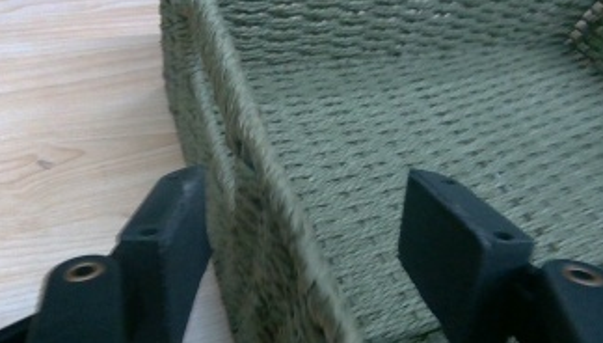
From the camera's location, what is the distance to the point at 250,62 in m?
0.292

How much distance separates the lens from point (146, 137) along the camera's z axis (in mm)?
245

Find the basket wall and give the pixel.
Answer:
(198,82)

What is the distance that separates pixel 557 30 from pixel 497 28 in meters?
0.073

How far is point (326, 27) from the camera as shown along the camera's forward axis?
293mm

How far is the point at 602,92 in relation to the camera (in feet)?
1.218

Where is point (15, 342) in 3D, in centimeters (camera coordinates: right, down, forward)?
(-4.5, 2.7, 5.9)

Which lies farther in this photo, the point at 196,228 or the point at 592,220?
the point at 592,220

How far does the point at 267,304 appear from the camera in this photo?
11.1 cm

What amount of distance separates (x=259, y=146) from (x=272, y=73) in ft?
0.705

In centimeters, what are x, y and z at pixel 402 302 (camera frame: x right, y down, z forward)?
(4.9, 6.5, 20.1)

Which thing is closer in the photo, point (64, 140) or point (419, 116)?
point (64, 140)

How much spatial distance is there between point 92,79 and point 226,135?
8.45 inches

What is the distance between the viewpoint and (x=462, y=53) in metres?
0.369

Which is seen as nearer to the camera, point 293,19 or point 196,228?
point 196,228

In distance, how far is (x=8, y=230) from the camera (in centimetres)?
18.7

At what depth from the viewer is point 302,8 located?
27.5cm

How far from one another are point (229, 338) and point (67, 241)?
0.094 metres
